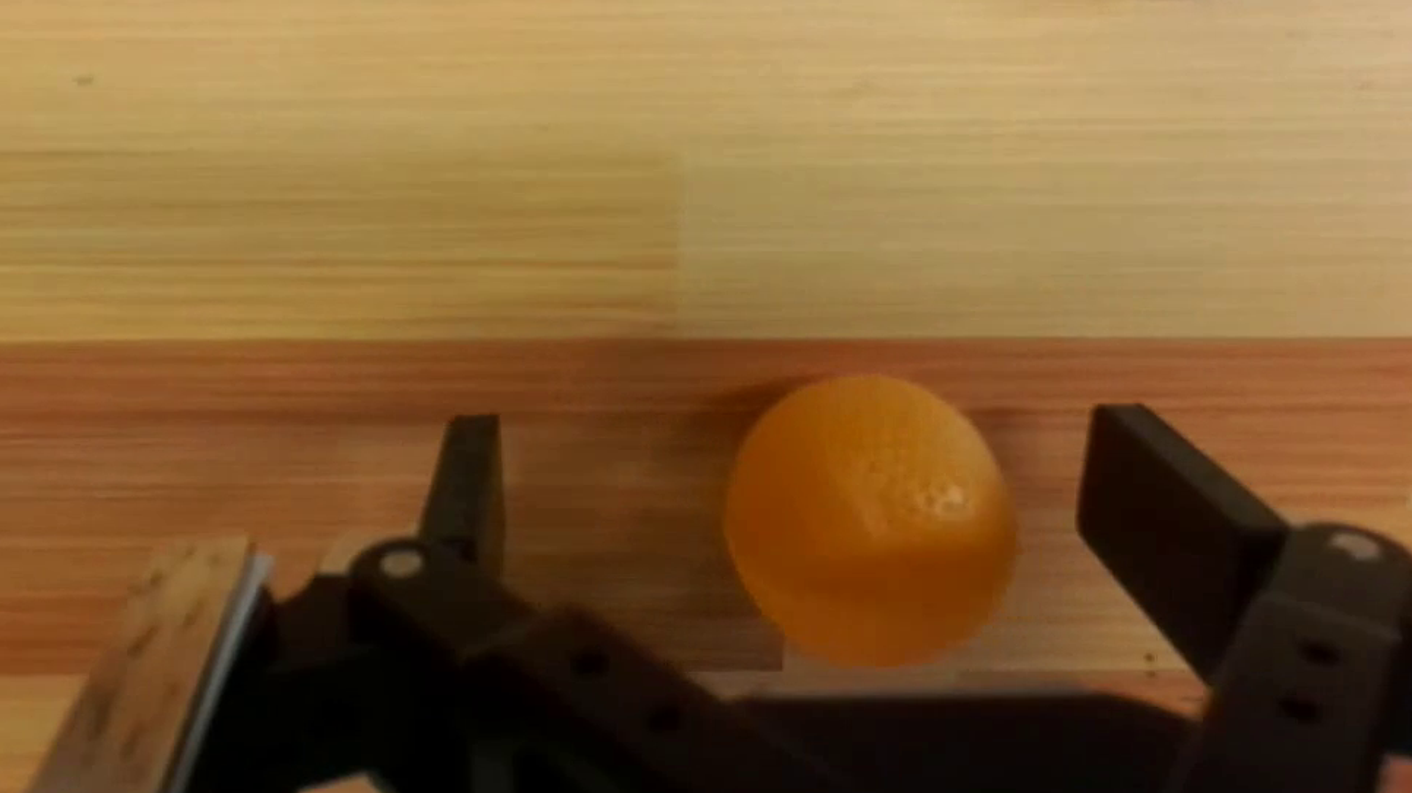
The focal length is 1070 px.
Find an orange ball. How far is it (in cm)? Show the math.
Pixel: (868, 513)
Edges: (801, 387), (935, 654)
Size in the image = √((935 - 801)² + (654 - 387)²) = 299 px
True size ≈ 4.4 cm
Depth = focal length × true size / size in the image = 1070 × 4.4 / 299 = 15.7 cm
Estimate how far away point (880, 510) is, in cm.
15.2
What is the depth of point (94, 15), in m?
0.17
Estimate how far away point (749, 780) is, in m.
0.07
